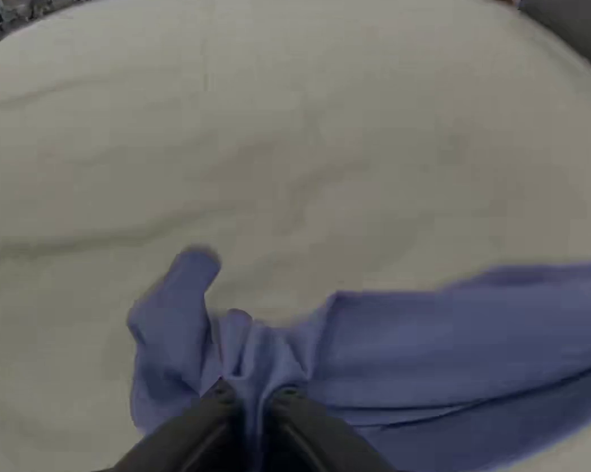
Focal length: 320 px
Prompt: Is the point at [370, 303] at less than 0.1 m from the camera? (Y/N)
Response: N.

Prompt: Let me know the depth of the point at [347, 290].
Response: 0.218 m.

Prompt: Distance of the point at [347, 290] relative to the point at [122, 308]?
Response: 0.158 m.

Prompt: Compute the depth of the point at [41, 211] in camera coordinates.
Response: 0.243 m.

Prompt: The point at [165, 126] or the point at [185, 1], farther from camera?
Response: The point at [185, 1].

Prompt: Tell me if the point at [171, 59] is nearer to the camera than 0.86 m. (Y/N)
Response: Y.

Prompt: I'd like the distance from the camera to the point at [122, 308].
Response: 0.199 m.

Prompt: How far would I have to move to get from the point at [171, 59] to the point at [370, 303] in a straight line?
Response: 0.450 m.

